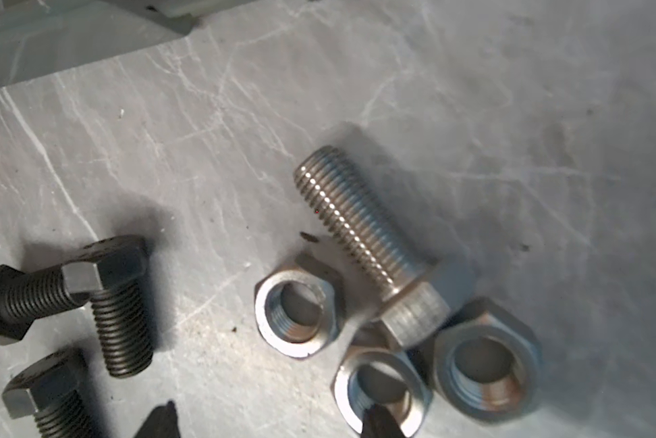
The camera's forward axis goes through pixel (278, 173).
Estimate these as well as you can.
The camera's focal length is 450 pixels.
Q1. Estimate the position of the silver nut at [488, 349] with respect to the gripper's fingertips: three numbers x, y, z in mm, camera axes x right, y down, z forward.
A1. [58, -7, 23]

